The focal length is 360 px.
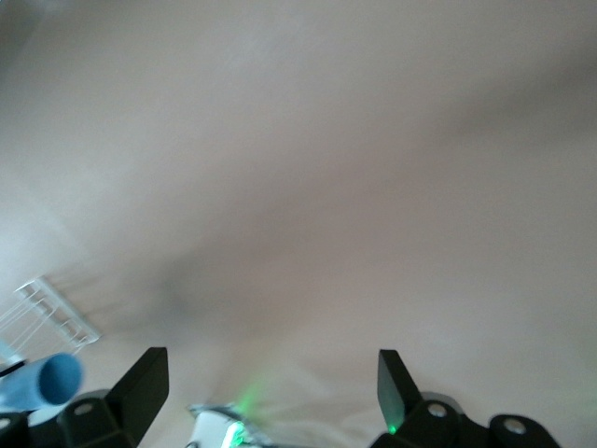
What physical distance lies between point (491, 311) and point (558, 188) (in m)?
0.222

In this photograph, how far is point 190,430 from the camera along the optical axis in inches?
46.25

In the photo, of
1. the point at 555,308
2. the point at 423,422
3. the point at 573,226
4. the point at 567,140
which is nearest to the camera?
the point at 423,422

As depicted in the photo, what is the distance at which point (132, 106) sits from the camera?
55.2cm

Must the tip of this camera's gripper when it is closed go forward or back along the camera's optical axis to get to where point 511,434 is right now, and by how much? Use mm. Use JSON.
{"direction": "back", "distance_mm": 71}

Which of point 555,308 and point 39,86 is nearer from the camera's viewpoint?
point 555,308

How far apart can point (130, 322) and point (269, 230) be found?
53.7cm

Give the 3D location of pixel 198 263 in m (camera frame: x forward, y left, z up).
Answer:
(0.705, 0.200, -0.075)

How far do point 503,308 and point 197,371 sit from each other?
2.435 feet

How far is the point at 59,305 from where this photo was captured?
3.109 feet

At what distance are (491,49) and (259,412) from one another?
3.127 ft

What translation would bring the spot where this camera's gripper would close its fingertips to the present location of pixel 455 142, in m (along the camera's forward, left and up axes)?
(0.279, -0.202, 0.162)

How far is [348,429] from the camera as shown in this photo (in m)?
0.879

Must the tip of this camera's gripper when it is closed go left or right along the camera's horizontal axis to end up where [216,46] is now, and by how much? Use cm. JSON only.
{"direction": "left", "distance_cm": 9.8}

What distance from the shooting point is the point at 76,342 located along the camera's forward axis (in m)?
1.029

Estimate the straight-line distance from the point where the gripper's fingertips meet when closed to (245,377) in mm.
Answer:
796

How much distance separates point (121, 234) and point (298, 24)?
536 mm

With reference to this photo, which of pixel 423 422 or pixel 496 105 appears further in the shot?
pixel 496 105

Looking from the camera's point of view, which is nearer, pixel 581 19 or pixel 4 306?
pixel 581 19

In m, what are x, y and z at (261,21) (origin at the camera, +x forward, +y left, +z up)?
(0.432, 0.047, 0.247)

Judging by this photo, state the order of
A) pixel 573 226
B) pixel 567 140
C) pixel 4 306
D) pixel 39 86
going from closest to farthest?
pixel 567 140 < pixel 573 226 < pixel 39 86 < pixel 4 306

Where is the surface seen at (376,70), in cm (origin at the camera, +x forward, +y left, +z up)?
(42.6, -8.9, 18.4)

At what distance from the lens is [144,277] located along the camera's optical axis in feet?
2.570

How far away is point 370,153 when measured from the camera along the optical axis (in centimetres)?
48.3

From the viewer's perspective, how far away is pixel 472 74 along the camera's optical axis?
0.398 metres

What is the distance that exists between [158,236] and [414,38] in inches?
21.71

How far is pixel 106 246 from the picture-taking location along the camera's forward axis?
76.3 centimetres
